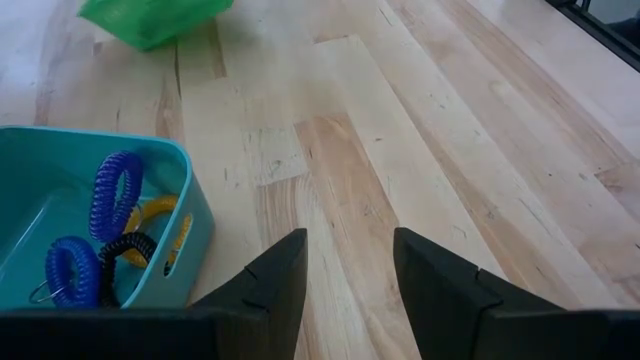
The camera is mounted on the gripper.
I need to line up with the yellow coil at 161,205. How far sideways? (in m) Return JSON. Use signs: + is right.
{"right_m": -0.118}
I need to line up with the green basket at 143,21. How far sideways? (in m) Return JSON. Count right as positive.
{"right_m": -0.173}
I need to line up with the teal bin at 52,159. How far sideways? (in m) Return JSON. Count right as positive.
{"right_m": -0.188}
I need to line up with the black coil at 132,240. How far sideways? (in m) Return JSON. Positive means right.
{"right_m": -0.119}
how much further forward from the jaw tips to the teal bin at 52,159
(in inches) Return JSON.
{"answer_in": 4.2}
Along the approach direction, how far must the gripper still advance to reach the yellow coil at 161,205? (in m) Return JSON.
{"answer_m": 0.100}
